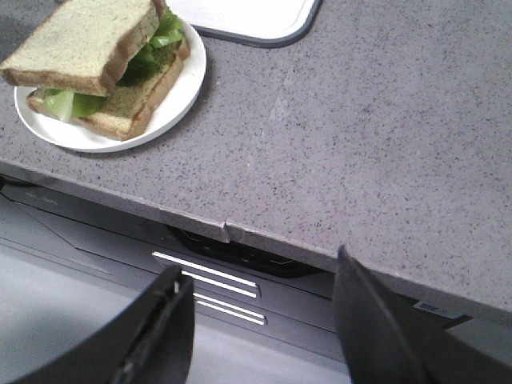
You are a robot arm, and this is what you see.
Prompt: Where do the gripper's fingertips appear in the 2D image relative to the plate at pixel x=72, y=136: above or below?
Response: The gripper's fingertips appear below the plate at pixel x=72, y=136 in the 2D image.

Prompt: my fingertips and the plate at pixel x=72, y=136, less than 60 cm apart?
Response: Yes

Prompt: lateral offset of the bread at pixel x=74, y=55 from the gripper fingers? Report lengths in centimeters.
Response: Roughly 15.2 cm left.

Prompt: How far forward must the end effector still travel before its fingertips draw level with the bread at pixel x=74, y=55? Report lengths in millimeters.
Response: 242 mm forward.

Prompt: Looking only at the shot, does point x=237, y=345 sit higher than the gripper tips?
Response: No.

